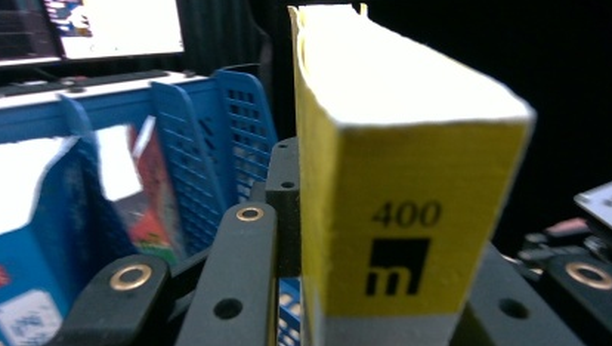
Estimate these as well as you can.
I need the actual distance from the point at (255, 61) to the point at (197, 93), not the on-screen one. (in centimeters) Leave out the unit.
240.6

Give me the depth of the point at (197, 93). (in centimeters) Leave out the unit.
38.3

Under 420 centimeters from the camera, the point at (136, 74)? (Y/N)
Y.

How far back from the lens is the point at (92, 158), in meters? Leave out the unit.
0.265

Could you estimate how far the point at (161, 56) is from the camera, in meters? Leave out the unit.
1.915

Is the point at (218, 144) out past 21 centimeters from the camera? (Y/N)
Y.

